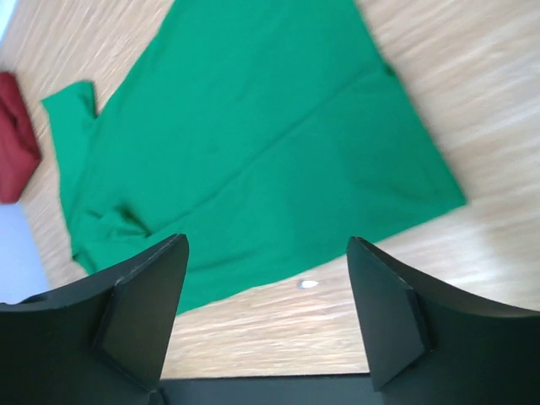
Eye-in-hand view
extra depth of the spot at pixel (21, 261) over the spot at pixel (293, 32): 46.4 centimeters
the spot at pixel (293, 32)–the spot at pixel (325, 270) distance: 21.5 centimeters
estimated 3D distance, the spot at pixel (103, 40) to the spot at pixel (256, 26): 25.7 centimeters
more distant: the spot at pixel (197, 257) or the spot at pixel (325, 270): the spot at pixel (197, 257)
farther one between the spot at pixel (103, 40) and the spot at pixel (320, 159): the spot at pixel (103, 40)
